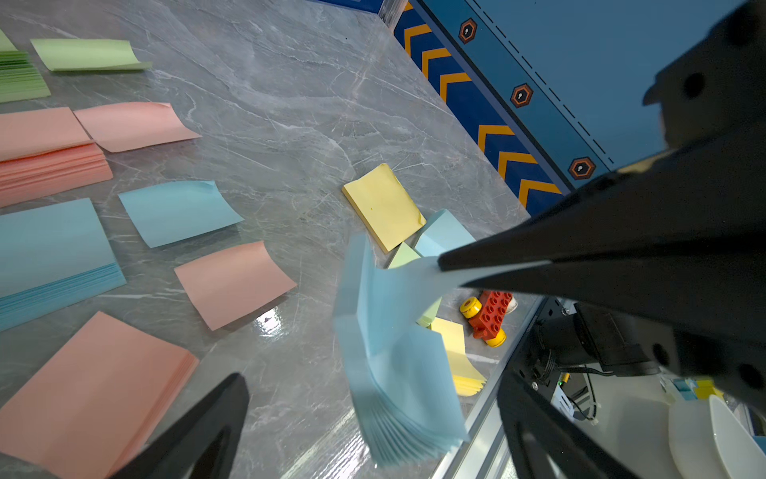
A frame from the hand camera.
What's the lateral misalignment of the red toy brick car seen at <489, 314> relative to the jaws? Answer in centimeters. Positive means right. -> +15
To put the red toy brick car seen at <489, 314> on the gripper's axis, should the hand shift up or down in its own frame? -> down
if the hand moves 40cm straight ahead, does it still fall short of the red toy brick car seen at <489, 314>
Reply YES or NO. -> NO
